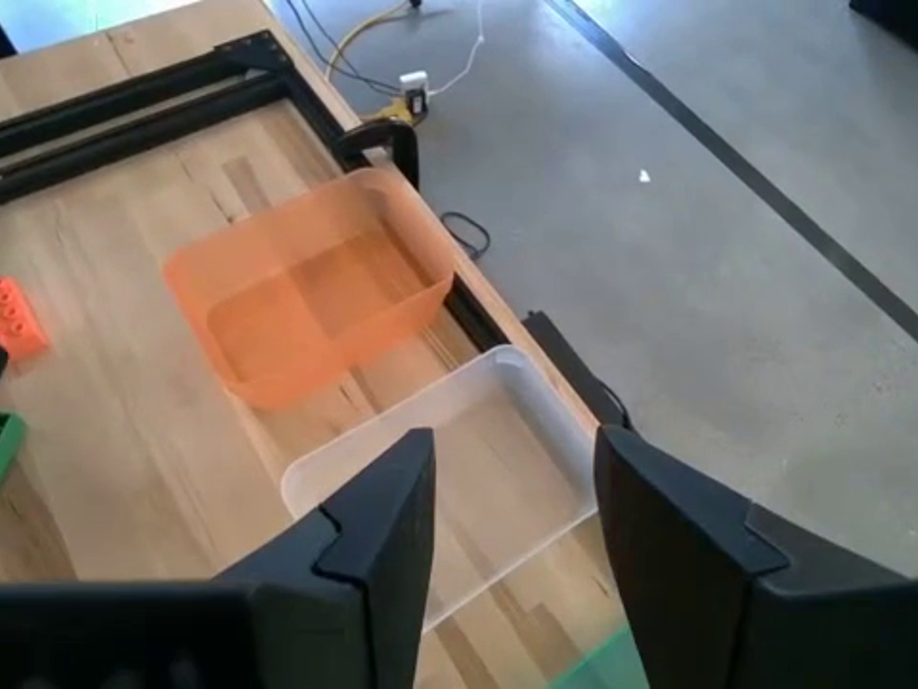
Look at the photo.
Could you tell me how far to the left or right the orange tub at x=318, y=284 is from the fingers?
About 133 millimeters left, I think.
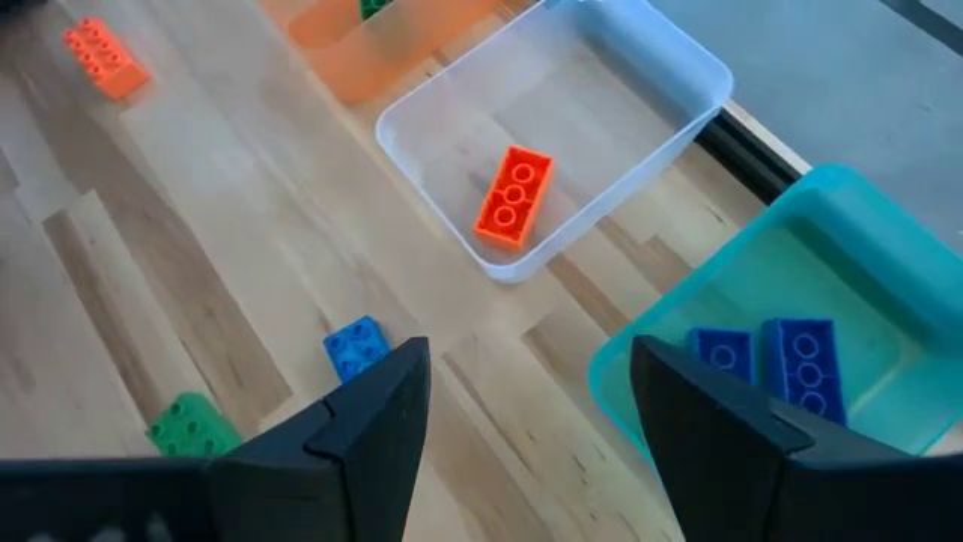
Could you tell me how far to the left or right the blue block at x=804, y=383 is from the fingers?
About 164 millimeters right, I think.
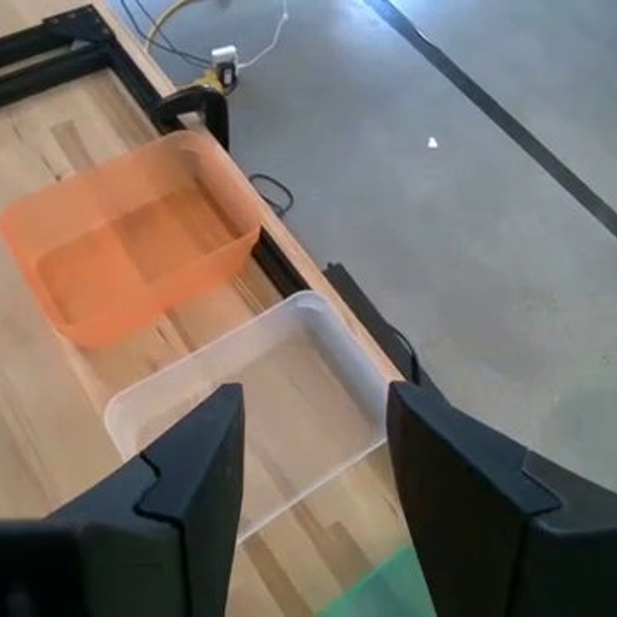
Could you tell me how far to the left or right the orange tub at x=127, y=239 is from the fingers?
About 143 millimeters left, I think.
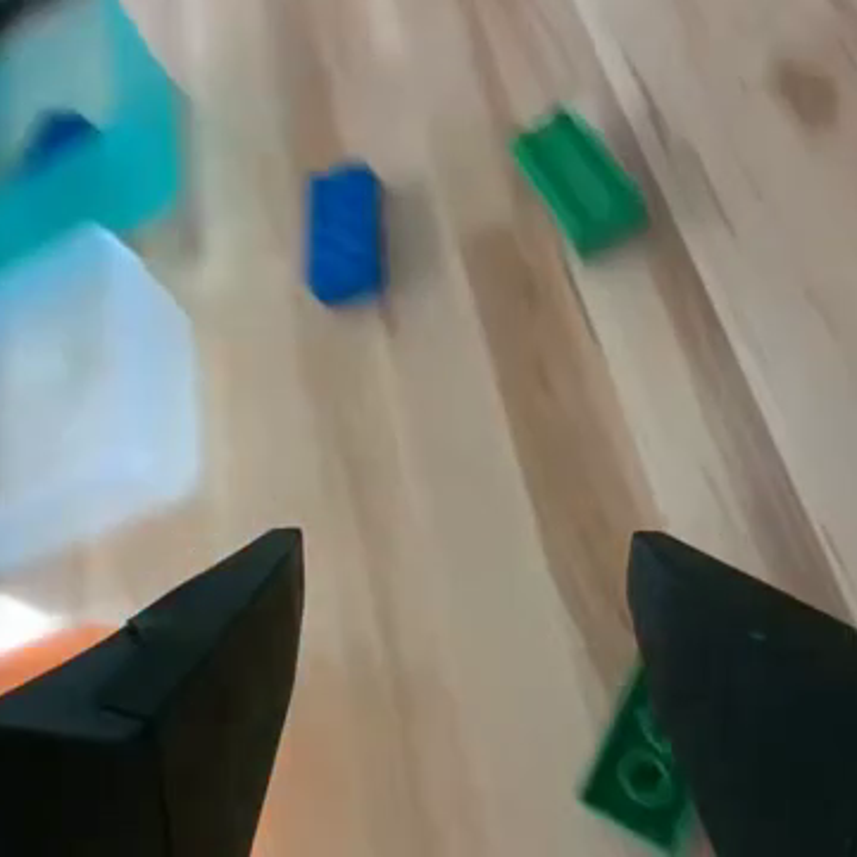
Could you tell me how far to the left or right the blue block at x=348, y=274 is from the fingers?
About 39 millimeters left, I think.
